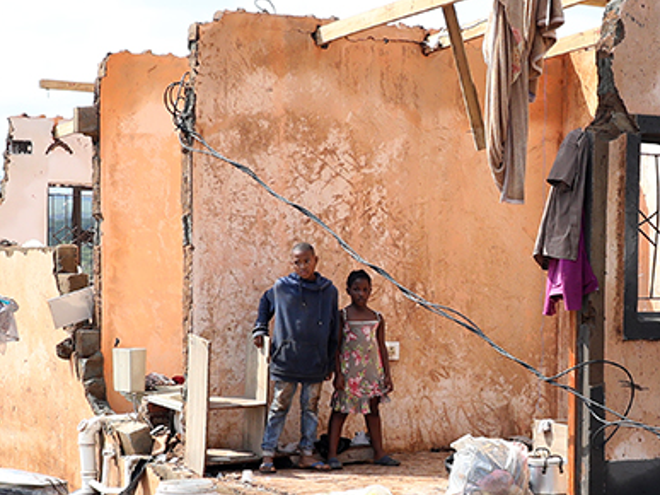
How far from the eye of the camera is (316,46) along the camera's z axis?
10298mm

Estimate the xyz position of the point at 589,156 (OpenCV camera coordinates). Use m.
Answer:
(1.66, -0.58, 7.54)

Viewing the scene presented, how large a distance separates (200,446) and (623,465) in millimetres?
3431

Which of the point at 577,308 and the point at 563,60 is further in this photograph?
the point at 563,60

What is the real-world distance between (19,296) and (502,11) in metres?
9.46

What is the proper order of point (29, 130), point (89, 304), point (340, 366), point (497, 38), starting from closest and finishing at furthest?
point (497, 38), point (340, 366), point (89, 304), point (29, 130)

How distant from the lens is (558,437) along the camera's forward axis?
896 centimetres

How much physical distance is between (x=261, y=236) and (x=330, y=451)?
6.34ft

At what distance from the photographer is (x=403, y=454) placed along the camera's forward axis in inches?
411

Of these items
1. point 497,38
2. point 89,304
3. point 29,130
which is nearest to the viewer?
point 497,38

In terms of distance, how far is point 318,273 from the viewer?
959 centimetres

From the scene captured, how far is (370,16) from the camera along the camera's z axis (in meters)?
9.15

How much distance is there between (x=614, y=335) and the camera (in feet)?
24.9

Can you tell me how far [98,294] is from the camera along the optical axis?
12932mm

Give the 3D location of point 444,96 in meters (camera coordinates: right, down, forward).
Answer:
(1.04, -1.37, 10.76)

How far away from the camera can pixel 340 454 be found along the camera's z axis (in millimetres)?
9962

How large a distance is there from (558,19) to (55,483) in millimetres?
3886

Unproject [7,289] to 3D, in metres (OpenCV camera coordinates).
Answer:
(-4.10, 0.53, 15.37)

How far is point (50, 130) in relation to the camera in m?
21.4

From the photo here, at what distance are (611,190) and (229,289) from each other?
12.3 feet

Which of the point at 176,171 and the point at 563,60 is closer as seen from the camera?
the point at 563,60

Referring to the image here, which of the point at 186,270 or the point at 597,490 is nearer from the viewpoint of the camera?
the point at 597,490

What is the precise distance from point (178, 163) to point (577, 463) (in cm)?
706
